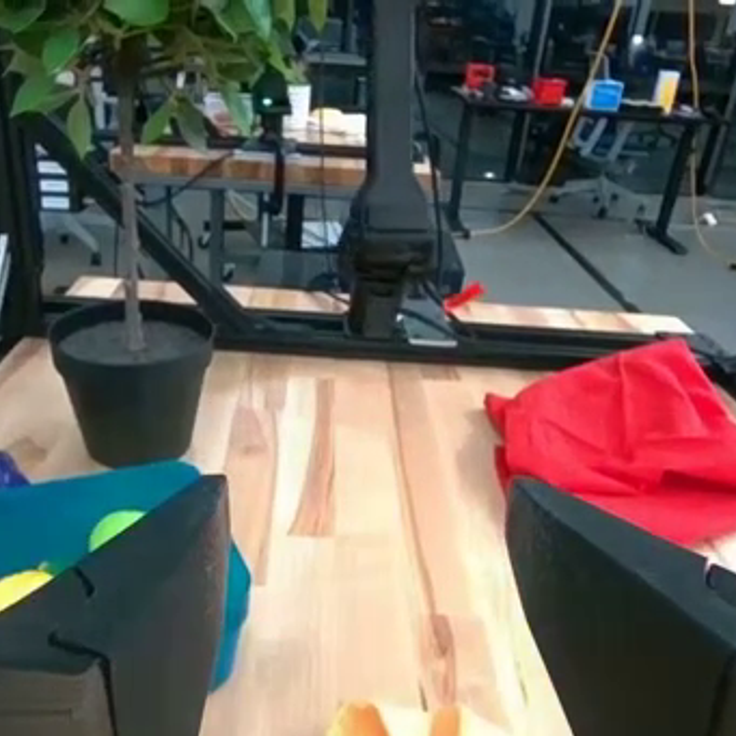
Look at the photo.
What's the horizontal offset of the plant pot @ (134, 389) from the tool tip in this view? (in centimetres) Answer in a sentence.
Lining my fingers up with the plant pot @ (134, 389) takes a sideways move of 13.5 centimetres to the left.
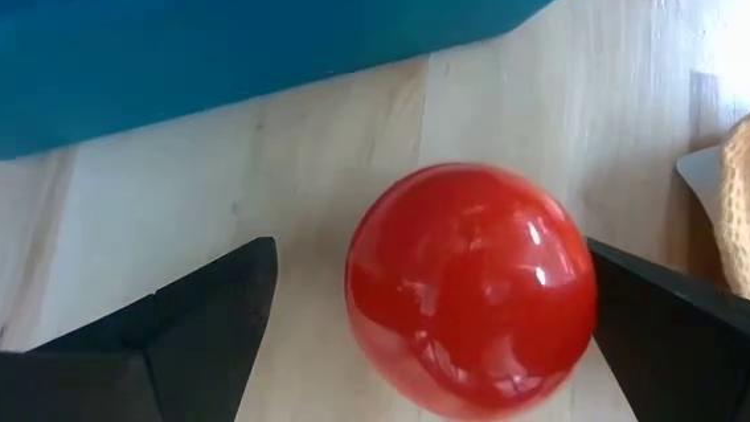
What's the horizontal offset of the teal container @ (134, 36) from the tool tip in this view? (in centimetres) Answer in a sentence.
Lining my fingers up with the teal container @ (134, 36) takes a sideways move of 5.0 centimetres to the left.
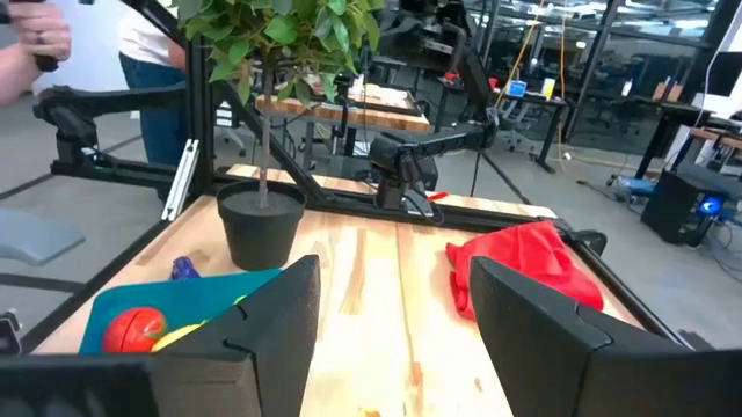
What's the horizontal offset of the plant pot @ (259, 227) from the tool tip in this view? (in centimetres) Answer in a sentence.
Lining my fingers up with the plant pot @ (259, 227) takes a sideways move of 14.8 centimetres to the left.
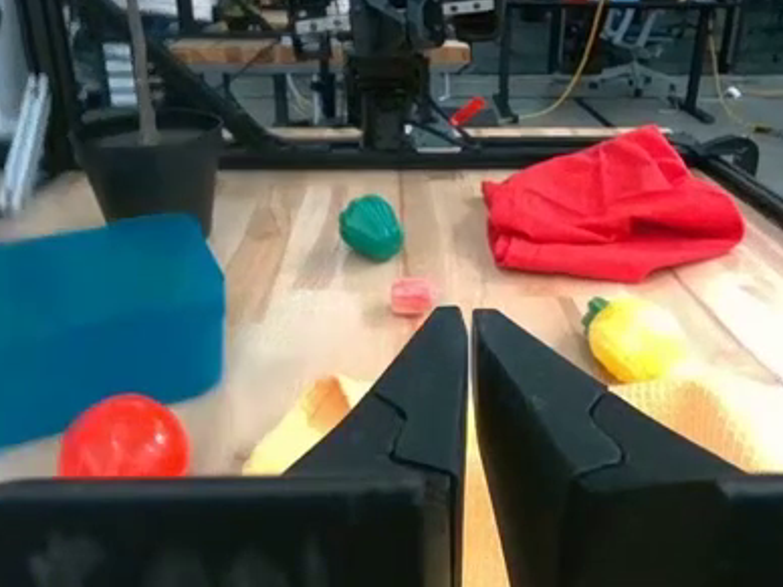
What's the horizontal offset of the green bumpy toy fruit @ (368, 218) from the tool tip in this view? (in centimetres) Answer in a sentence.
Lining my fingers up with the green bumpy toy fruit @ (368, 218) takes a sideways move of 5.1 centimetres to the left.
